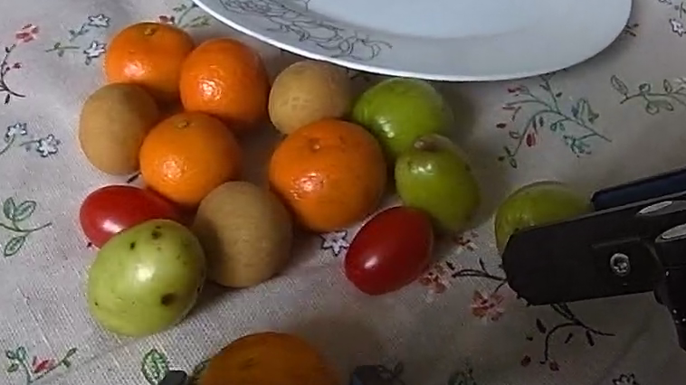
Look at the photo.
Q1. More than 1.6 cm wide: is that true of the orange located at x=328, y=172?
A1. yes

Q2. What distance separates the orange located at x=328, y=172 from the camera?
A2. about 18.7 cm

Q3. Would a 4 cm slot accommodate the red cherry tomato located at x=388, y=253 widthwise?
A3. yes

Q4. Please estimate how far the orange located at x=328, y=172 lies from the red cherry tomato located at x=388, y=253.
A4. about 2.8 cm

